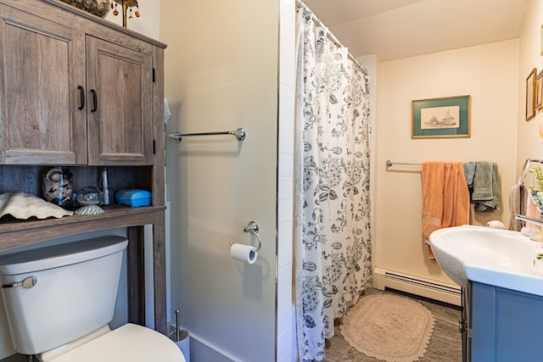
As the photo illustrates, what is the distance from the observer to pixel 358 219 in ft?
7.57

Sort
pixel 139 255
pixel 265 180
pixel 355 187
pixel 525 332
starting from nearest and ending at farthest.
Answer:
pixel 525 332 → pixel 265 180 → pixel 139 255 → pixel 355 187

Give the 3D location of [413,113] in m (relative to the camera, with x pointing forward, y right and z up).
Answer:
(2.60, 1.34, 0.64)

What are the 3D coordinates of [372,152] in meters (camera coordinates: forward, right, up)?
(2.72, 1.01, 0.29)

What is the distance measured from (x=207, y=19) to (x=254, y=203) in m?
1.11

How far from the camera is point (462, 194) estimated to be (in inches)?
92.0

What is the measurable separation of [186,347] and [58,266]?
2.96 ft

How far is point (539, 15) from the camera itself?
1.49 meters

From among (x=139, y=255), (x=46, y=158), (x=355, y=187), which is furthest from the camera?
(x=355, y=187)

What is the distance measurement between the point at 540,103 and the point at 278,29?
4.52 feet

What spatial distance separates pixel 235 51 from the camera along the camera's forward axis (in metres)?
1.49

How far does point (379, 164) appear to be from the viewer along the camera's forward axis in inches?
111

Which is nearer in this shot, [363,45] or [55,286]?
[55,286]

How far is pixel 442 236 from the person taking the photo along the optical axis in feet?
4.55

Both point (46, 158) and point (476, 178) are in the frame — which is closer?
point (46, 158)

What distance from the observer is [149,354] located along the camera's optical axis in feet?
3.84

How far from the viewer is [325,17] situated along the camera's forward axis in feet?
7.35

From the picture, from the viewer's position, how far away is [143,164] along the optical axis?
1393mm

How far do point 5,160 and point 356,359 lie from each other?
205cm

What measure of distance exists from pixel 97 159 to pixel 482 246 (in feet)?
6.36

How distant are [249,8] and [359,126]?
133cm

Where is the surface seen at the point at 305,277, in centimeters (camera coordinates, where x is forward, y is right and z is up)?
(157, 19, -55)
